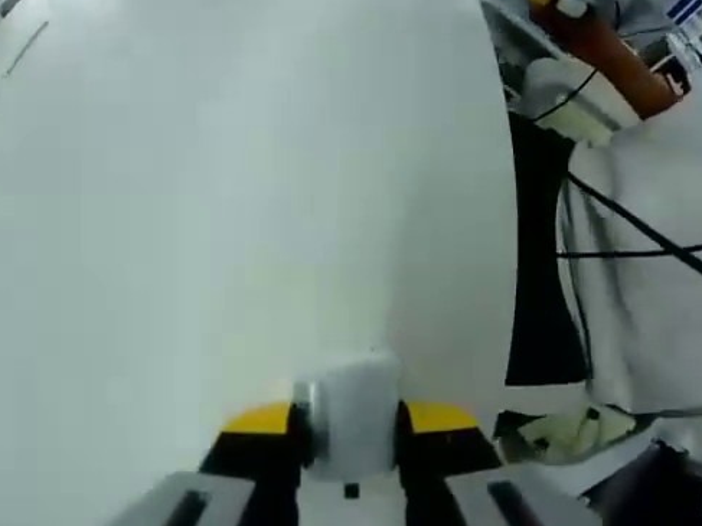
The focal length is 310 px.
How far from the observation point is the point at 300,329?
13.3 cm

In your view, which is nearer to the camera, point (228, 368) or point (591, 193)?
point (228, 368)

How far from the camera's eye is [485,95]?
0.17 meters

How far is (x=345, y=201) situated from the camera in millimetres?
145

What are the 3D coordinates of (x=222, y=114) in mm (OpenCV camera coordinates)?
(-72, -84, 145)

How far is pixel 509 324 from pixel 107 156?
0.837ft

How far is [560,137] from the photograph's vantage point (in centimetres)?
35.3

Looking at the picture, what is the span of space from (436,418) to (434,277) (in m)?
0.07

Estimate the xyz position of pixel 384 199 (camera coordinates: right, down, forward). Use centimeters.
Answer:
(1.6, -3.1, 14.8)

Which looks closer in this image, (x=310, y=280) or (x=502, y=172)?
(x=310, y=280)

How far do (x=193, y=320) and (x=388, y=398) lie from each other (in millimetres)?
94

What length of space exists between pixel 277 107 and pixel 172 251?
9.5 centimetres

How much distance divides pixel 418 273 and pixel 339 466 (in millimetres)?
94

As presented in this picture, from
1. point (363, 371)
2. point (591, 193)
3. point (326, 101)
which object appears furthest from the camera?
point (591, 193)

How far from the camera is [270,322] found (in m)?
0.13

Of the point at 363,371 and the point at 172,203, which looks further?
the point at 172,203

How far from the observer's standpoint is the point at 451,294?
144mm

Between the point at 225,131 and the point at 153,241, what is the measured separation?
70 mm

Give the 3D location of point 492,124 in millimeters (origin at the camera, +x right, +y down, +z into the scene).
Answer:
(92, -89, 166)

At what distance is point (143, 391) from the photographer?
0.12 meters

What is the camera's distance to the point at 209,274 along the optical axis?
132 mm

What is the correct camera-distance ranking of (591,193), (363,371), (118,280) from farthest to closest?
1. (591,193)
2. (118,280)
3. (363,371)

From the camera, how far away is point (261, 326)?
0.13 m
